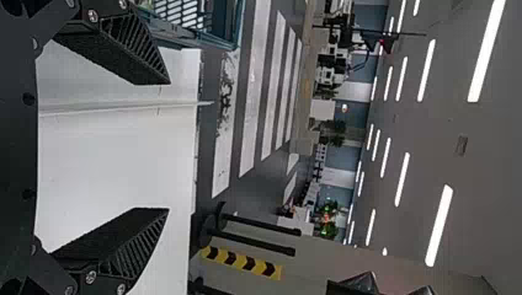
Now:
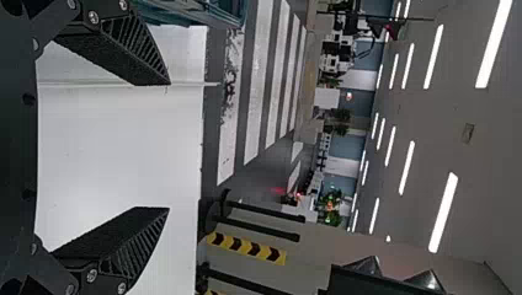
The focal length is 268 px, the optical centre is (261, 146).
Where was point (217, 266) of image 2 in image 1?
[211, 281]
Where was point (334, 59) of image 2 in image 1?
[329, 71]
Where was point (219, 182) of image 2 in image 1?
[214, 195]
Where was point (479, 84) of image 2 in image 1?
[471, 98]
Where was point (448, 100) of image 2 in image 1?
[442, 112]
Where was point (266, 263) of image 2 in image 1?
[261, 278]
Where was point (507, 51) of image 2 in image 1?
[497, 66]
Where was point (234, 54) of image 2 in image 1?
[230, 67]
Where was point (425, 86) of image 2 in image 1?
[419, 99]
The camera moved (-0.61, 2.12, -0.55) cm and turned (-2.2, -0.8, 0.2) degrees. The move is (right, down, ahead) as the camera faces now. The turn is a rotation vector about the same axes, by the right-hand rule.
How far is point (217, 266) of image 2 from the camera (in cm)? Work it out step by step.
Same point in image 1: (211, 281)
Lens distortion: small
Without the rotation = (211, 281) rotated by (2.2, 0.8, -0.2) degrees = (216, 268)
Disparity in y = 268 - 266 = 2 px, too small to triangulate
Estimated depth ≈ 265.3 cm
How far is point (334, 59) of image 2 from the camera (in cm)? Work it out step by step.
Same point in image 1: (329, 71)
Lens distortion: small
Without the rotation = (329, 71) rotated by (2.2, 0.8, -0.2) degrees = (334, 59)
Disparity in x = 334 - 334 = 0 px, too small to triangulate
Estimated depth ≈ 854.6 cm
